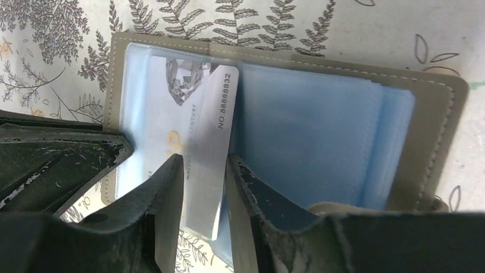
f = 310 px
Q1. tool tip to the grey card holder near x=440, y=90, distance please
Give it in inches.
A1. 3.9in

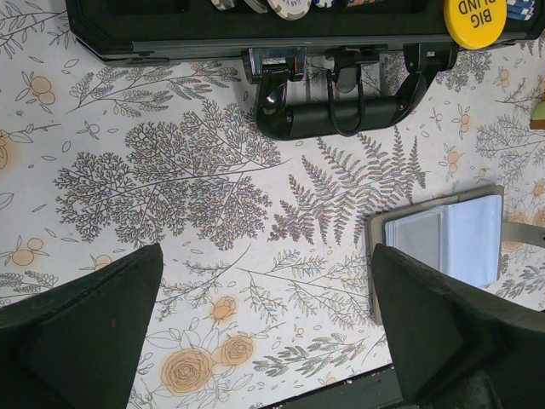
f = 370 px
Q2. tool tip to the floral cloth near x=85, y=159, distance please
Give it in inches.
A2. 5.9in

